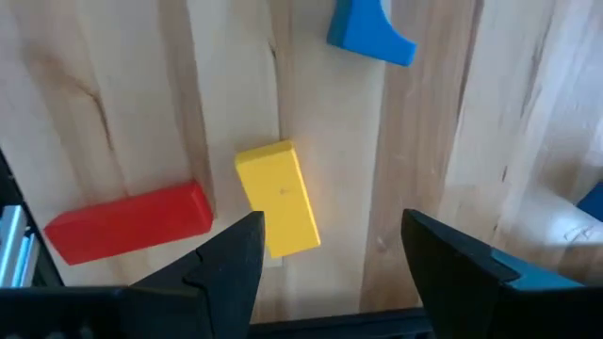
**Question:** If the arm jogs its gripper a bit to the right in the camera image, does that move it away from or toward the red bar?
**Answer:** Away from

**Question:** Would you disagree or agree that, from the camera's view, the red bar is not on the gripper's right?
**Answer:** Agree

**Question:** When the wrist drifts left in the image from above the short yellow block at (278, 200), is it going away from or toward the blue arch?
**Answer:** Away from

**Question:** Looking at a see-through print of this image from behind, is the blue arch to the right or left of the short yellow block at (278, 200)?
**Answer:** Left

